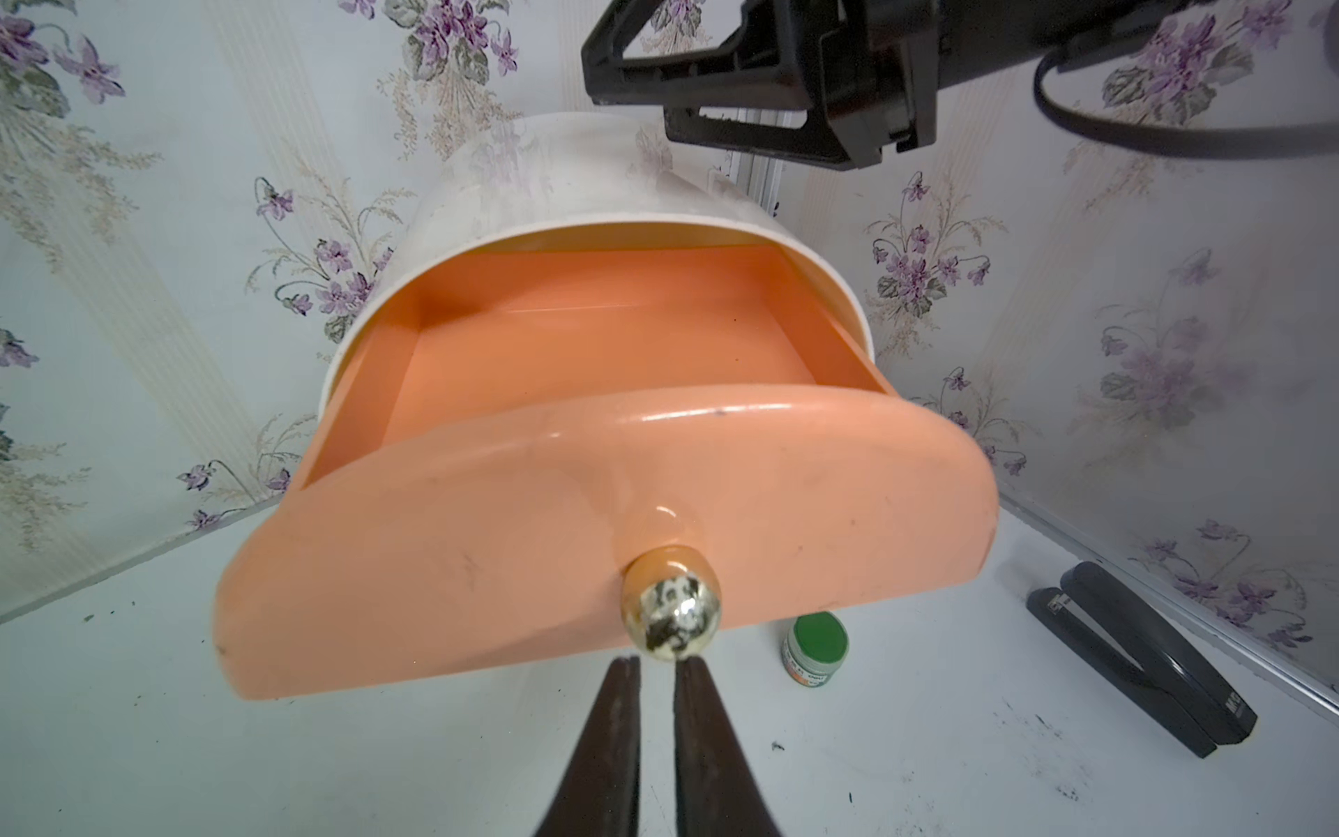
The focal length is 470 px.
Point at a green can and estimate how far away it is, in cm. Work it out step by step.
Position in the image: (816, 643)
Edge pixels: (791, 675), (837, 619)
Span in the image = √((837 − 791)² + (675 − 619)²) = 72 px
Real span ≈ 4.4 cm
Depth = focal length × real span ÷ span in the image = 470 × 4.4 ÷ 72 = 28.7 cm
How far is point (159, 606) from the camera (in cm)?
30.8
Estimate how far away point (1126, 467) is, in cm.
41.1
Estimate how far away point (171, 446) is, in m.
0.337
